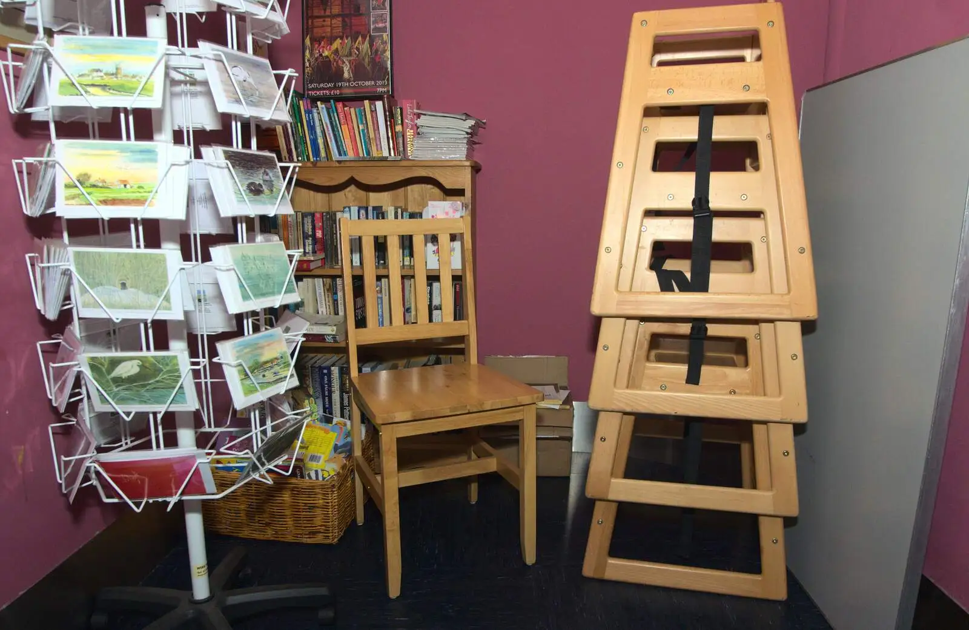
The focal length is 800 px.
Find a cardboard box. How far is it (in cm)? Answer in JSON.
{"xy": [545, 417], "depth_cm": 197.4}
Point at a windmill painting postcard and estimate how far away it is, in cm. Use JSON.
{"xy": [108, 72], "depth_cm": 109.9}
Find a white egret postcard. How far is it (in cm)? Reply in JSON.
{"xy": [140, 381], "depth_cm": 118.2}
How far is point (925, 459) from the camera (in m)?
1.202
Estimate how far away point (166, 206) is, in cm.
113.3
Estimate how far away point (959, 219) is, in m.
1.168
